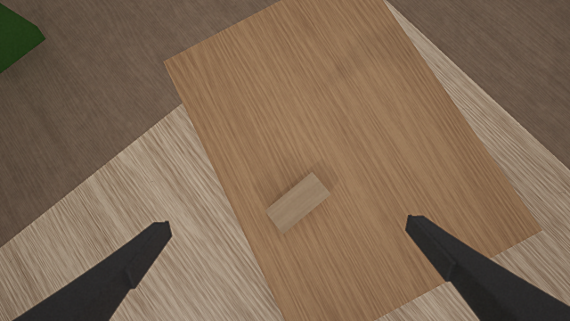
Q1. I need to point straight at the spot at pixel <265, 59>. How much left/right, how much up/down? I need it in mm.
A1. 21 mm to the left and 74 mm up.

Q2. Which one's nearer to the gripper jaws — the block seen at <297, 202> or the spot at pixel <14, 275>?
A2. The block seen at <297, 202> is the closer one.

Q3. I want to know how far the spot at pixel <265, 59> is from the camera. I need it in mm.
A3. Its depth is about 236 mm.

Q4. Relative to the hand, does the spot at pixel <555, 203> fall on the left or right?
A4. Right, I think.

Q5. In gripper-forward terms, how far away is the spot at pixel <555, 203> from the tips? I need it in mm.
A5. Around 97 mm forward.

